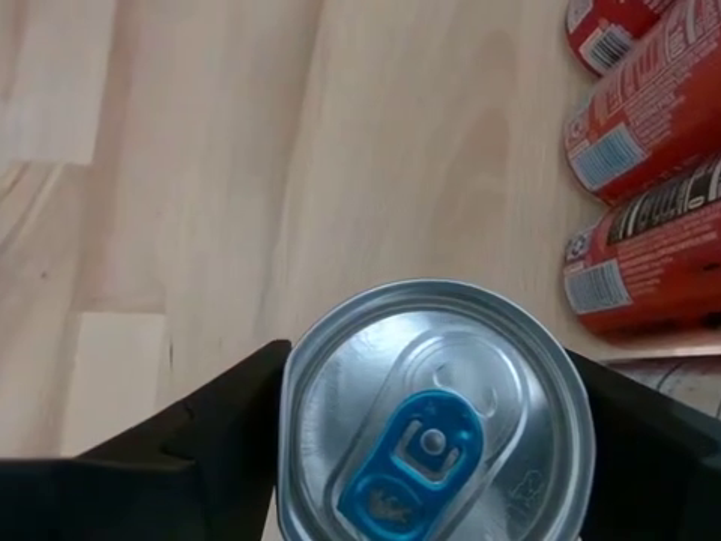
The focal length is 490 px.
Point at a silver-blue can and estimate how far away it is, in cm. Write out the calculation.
Position in the image: (437, 444)
Edge pixels: (281, 410), (588, 410)
Size in pixels = 588 − 281 = 307 px
Actual size ≈ 5.0 cm
Distance = focal length × actual size ÷ size in pixels = 490 × 5.0 ÷ 307 = 8.0 cm
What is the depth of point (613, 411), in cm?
7.3
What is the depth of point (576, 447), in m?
0.08
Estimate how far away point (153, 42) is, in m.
0.27
